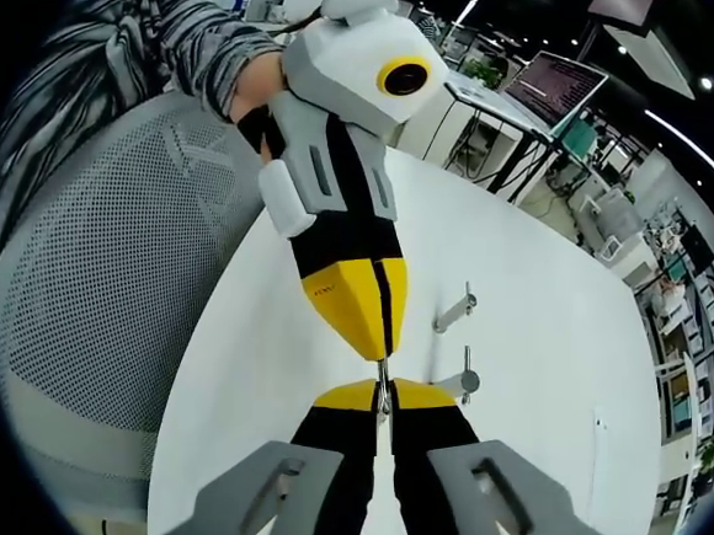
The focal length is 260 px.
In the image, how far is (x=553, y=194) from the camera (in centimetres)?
253.1

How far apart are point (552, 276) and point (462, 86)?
45.6cm

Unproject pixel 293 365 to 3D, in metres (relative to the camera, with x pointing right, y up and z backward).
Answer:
(-0.055, -0.085, -0.209)

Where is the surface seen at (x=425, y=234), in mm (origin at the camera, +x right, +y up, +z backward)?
(95, 46, -354)

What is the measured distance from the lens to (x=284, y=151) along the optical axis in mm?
96

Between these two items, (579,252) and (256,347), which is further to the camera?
(579,252)

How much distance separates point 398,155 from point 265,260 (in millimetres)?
340

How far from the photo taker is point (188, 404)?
161 millimetres

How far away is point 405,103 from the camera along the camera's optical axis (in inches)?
4.80

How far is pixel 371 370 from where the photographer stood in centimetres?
22.5

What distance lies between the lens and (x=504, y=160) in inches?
67.03

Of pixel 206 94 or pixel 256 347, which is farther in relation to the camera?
pixel 256 347

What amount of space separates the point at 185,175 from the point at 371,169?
7.18 inches

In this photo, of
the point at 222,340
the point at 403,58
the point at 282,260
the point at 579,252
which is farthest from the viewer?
the point at 579,252

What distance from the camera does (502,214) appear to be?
0.46 m

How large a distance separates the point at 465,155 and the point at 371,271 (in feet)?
8.53

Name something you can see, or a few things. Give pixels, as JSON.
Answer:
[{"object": "thin cotter pin", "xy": [382, 376]}]

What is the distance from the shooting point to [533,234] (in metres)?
0.47
